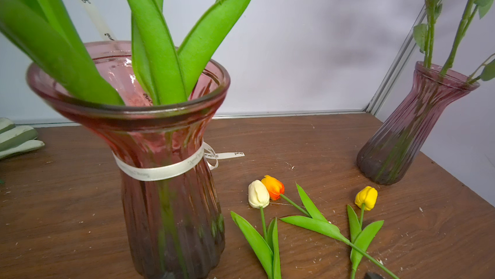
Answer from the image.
In the left-right direction, how far is the orange tulip @ (274, 186) from the fingers?

15 mm right.

The yellow tulip @ (367, 196) — left of the gripper or not? Answer yes or no.

No

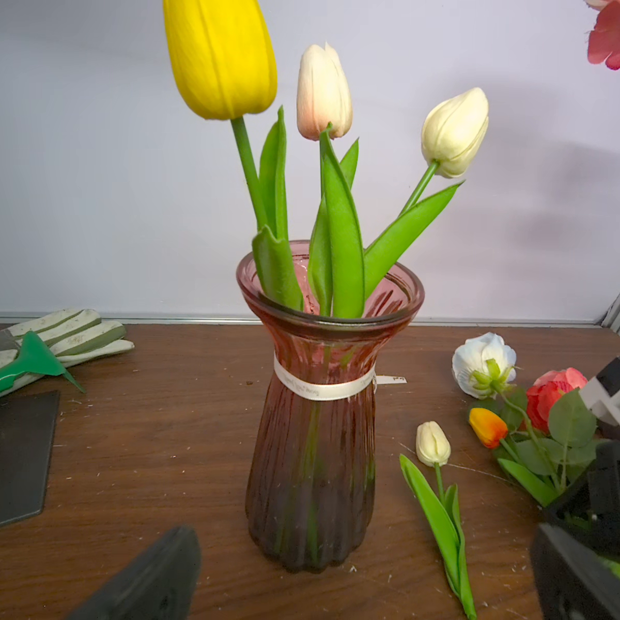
In the left-right direction, how far is the cream tulip @ (324, 102) from the fingers?

21 mm left.

The yellow bud @ (220, 48) — left of the gripper or not? Answer yes or no.

Yes

